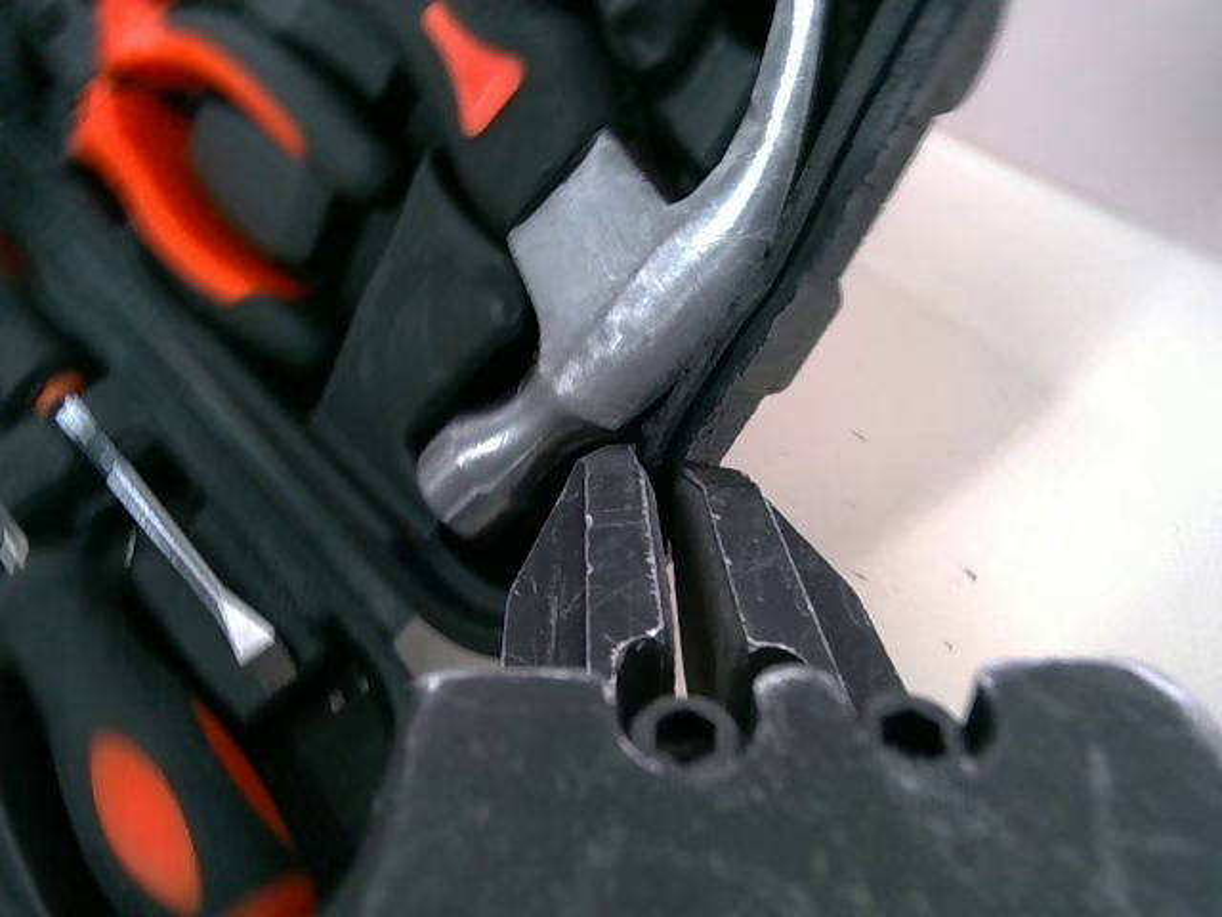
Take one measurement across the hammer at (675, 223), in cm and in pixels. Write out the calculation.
Physical span ≈ 8.4 cm
Edges: (426, 500), (820, 62)
Span in pixels = √((820 - 426)² + (500 - 62)²) = 589 px
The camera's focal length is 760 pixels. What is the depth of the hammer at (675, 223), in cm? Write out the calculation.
Depth = focal length × physical span / span in pixels = 760 × 8.4 / 589 = 10.8 cm
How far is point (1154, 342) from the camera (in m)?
0.171
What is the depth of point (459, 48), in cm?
12.1
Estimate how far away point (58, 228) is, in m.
0.184
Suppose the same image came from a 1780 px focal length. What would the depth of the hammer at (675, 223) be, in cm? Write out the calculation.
Depth = focal length × physical span / span in pixels = 1780 × 8.4 / 589 = 25.4 cm
